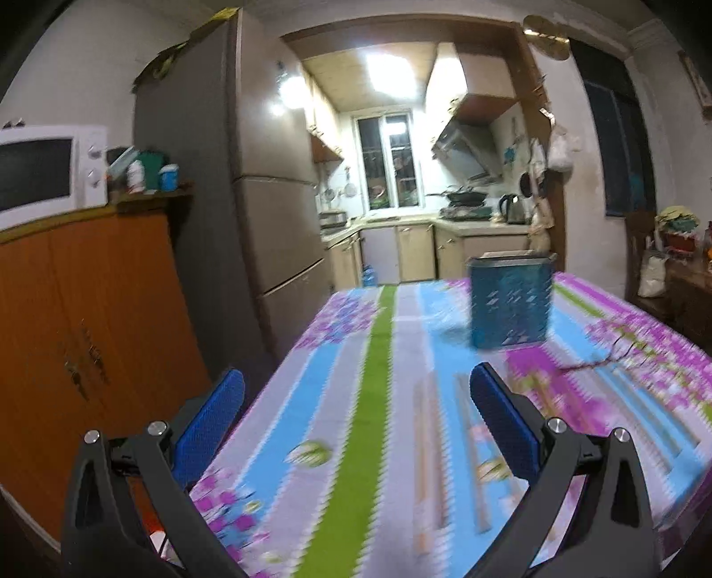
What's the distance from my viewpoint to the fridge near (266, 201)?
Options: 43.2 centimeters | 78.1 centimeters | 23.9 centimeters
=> 78.1 centimeters
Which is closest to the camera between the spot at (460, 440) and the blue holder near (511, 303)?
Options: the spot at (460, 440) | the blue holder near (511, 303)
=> the spot at (460, 440)
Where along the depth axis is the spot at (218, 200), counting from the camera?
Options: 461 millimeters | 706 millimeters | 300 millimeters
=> 706 millimeters
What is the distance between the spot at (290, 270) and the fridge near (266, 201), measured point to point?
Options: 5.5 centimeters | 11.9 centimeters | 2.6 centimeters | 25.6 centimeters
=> 25.6 centimeters
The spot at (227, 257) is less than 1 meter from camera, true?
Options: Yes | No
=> Yes
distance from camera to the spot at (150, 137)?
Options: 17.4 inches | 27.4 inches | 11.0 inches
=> 27.4 inches
